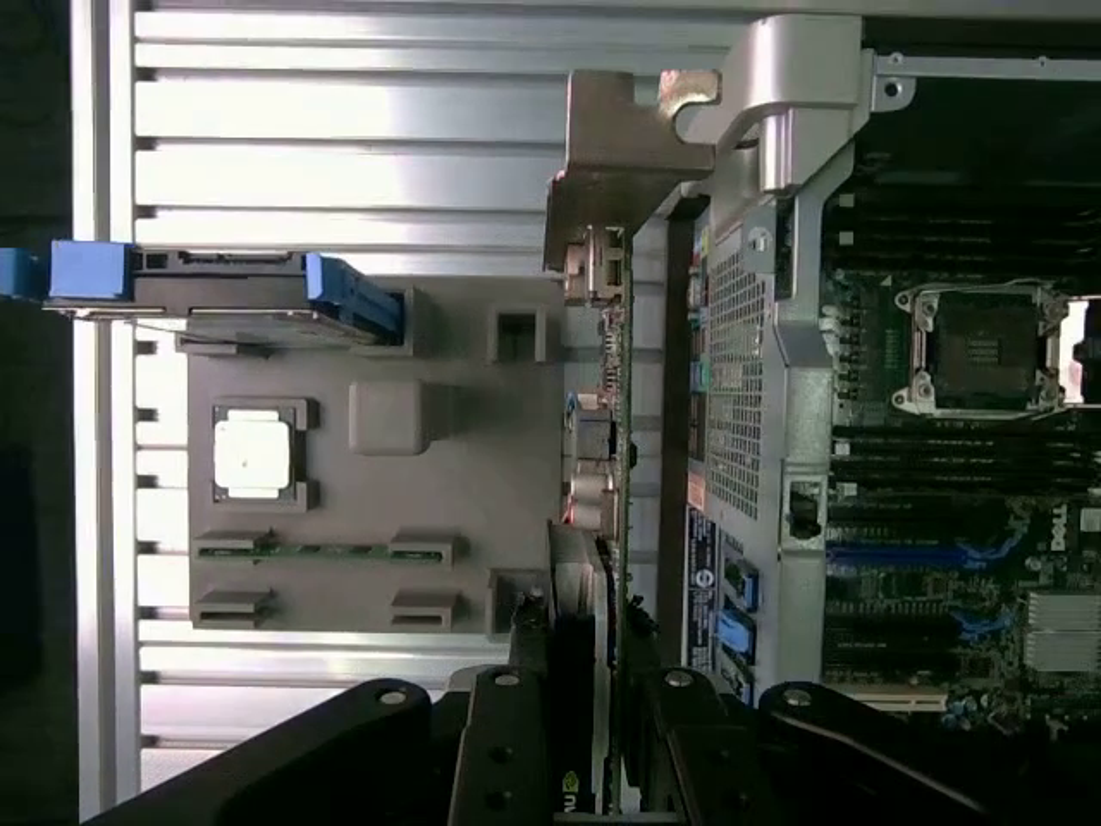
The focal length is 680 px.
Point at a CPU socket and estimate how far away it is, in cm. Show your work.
Location: (984, 343)
Endpoints: (912, 348), (1057, 353)
Size in the image = sqrt((1057 - 912)**2 + (353 - 348)**2) = 145 px
True size ~ 8.0 cm
Distance = focal length * true size / size in the image = 680 * 8.0 / 145 = 37.5 cm
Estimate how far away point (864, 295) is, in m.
0.378
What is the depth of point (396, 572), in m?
0.396
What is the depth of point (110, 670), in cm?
41.2
